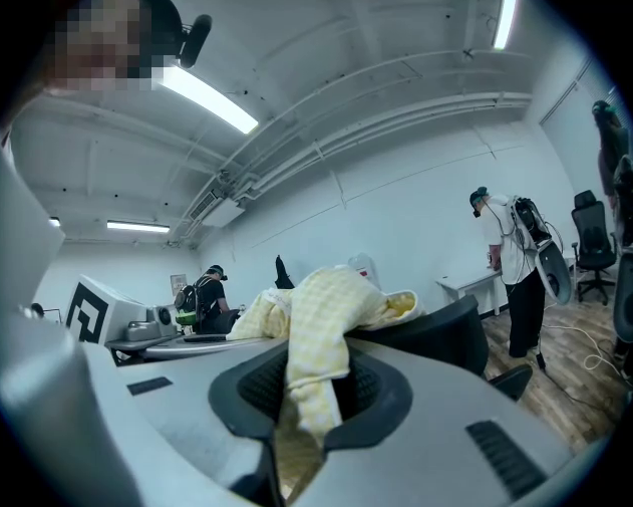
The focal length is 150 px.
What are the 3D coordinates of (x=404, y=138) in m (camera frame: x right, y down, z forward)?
(1.238, -1.637, 1.665)

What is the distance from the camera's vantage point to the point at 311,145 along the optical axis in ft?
5.22

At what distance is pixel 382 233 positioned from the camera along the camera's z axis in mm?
1804

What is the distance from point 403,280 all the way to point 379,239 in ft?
1.94

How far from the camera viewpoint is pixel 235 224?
296.5 centimetres

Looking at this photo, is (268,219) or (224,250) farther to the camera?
(224,250)

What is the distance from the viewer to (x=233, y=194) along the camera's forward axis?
2215 millimetres

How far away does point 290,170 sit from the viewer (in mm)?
1901

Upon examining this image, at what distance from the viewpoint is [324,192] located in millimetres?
2143

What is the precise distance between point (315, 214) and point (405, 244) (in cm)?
129.7

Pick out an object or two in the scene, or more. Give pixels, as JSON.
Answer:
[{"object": "garment", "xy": [321, 334]}]

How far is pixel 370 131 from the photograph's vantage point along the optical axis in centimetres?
145.7

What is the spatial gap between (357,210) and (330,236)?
1.673 feet

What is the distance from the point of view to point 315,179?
87.02 inches

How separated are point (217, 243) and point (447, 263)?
4317mm

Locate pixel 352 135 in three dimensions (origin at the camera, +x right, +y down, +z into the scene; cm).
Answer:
(42.9, -142.0, 153.0)

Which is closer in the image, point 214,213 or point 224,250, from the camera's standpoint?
point 214,213
